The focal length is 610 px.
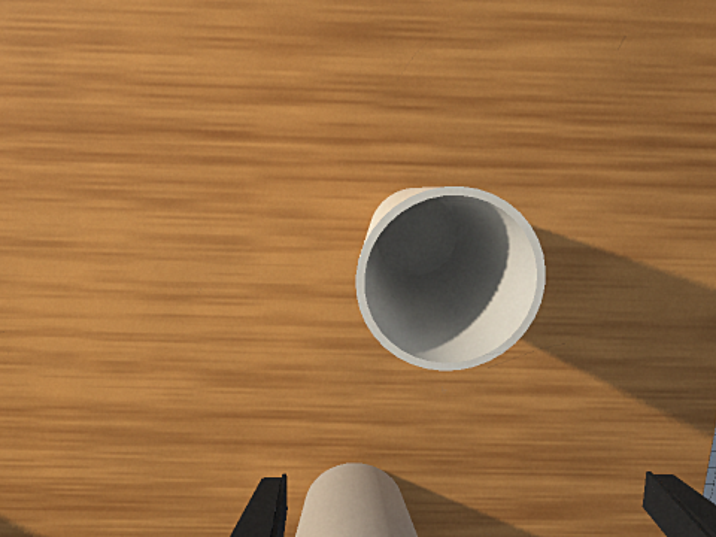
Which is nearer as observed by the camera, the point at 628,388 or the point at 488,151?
the point at 488,151

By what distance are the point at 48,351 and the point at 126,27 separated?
16.8cm

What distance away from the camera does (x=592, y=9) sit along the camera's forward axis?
28.7 cm

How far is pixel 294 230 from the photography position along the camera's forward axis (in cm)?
30.6

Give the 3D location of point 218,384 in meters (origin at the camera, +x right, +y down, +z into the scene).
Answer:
(-0.075, 0.062, 0.323)

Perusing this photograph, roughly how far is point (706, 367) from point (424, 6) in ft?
0.789

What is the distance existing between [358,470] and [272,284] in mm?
112

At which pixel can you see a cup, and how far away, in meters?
[449, 276], 0.292 meters

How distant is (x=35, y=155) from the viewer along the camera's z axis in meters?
0.292

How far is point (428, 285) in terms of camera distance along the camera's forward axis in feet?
0.964

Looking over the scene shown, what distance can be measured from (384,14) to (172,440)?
0.806ft

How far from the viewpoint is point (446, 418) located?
0.333 m

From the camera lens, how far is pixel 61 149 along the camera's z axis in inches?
11.51

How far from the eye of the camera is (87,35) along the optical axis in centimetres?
28.1

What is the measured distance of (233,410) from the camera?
32.7 centimetres

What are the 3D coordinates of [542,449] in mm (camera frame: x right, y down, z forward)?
(102, 101, 339)

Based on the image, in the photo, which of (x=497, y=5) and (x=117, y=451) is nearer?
(x=497, y=5)
